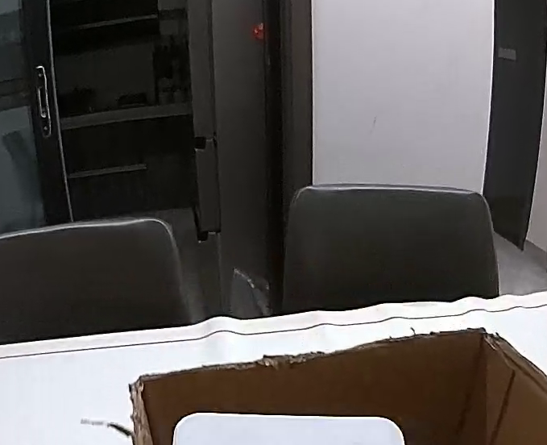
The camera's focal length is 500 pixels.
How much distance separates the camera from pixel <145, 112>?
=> Somewhere near 3096 mm.
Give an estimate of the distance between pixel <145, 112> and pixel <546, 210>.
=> It's about 2536 mm.
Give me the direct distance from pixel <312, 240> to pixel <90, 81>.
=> Close to 2719 mm.
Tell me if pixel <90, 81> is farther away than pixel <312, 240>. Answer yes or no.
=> yes
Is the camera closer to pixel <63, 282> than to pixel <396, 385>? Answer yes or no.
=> no
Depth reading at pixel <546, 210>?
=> Approximately 2657 mm.
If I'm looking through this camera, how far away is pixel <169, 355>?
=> Somewhere near 541 mm.
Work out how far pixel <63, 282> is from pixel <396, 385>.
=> Just about 499 mm.
